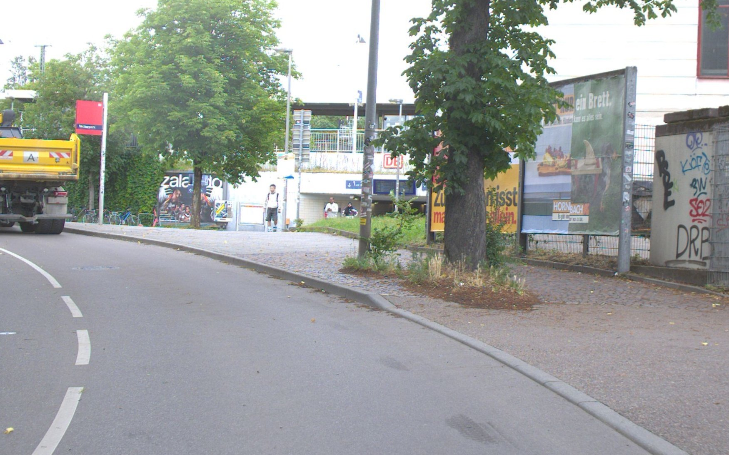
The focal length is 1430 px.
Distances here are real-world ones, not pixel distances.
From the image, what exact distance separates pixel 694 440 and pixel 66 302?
39.6ft

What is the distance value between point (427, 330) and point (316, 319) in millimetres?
1791

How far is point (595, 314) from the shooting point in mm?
17139

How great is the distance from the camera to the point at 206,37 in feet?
177

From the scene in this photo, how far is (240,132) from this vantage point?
176 ft

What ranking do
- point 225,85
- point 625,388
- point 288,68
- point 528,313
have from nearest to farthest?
1. point 625,388
2. point 528,313
3. point 225,85
4. point 288,68

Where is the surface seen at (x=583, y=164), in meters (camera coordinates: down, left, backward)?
(-1.05, -3.69, -24.01)

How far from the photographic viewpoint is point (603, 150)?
77.0ft

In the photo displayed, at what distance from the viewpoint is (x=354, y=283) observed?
20.8 m

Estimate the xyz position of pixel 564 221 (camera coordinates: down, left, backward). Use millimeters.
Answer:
(-98, -3452, -24669)

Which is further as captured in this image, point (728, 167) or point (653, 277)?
point (653, 277)

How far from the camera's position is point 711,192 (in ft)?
71.6

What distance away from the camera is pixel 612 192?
908 inches

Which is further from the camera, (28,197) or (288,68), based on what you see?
(288,68)

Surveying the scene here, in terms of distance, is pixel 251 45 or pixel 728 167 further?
pixel 251 45

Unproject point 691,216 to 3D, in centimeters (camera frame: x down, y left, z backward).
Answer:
(-17, -511, -2233)

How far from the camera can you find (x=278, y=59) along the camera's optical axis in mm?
56918

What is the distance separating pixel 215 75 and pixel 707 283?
35.3 m

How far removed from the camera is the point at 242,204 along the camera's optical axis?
69.5 meters

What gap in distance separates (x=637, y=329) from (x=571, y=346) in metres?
2.09

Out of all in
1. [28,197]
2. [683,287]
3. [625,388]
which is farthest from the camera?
[28,197]

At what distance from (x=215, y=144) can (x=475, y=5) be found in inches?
1439

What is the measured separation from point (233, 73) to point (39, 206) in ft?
53.2
